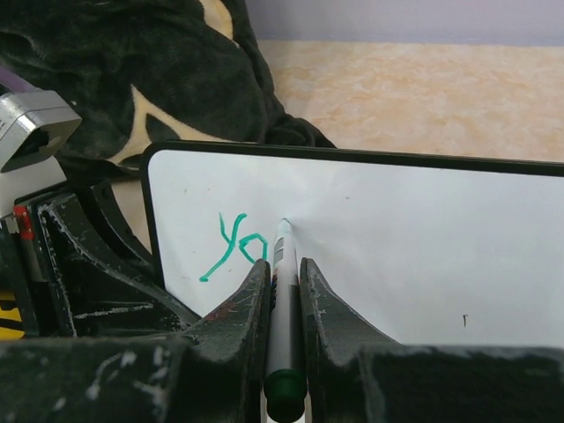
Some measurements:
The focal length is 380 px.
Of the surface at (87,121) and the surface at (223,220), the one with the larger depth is the surface at (87,121).
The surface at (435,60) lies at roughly 51 cm from the camera.
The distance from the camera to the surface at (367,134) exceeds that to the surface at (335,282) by 24 cm.
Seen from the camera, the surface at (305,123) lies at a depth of 45 cm.
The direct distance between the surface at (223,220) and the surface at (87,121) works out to 24 cm.
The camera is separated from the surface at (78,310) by 25 cm.
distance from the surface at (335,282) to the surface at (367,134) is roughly 28 cm
